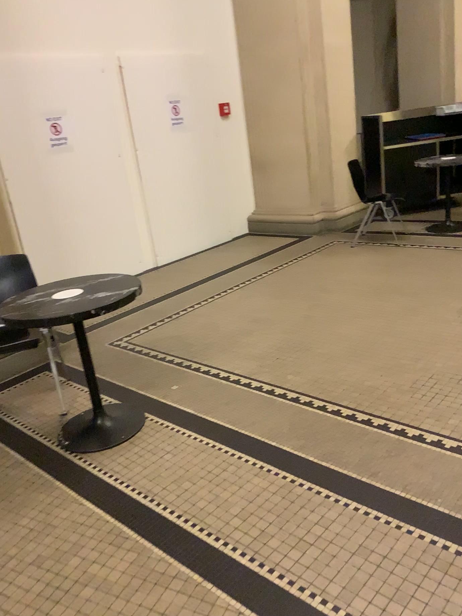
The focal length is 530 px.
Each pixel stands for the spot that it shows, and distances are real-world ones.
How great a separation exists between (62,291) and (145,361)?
3.17 feet

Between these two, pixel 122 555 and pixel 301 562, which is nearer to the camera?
pixel 301 562

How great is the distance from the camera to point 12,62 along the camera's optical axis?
4368 mm

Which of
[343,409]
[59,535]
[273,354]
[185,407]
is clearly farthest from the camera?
[273,354]

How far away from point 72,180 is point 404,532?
4.17m

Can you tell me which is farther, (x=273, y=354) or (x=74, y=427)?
(x=273, y=354)

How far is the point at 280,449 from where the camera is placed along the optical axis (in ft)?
7.66

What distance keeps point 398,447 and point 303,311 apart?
5.68ft

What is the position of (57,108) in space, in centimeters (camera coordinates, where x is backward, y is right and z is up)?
(-470, -154, 178)

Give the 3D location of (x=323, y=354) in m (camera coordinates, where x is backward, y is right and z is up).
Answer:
(-3.17, 0.55, -0.27)

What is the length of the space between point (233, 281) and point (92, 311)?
8.48 ft

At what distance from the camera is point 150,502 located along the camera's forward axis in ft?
6.93

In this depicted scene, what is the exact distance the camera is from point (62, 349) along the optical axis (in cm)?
360

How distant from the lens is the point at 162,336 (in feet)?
12.3

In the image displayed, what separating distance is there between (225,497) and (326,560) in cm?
49

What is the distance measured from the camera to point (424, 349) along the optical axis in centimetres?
303

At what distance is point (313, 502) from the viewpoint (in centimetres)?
199

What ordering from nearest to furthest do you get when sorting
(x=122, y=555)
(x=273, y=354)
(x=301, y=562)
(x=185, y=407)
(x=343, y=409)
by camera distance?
(x=301, y=562), (x=122, y=555), (x=343, y=409), (x=185, y=407), (x=273, y=354)

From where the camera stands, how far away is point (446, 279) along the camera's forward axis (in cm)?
409

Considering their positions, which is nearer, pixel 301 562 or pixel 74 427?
pixel 301 562

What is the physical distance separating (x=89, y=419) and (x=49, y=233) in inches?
98.8

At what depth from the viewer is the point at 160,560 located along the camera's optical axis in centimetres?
182

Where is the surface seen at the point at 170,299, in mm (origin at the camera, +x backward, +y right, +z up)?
(-4521, -514, 76)
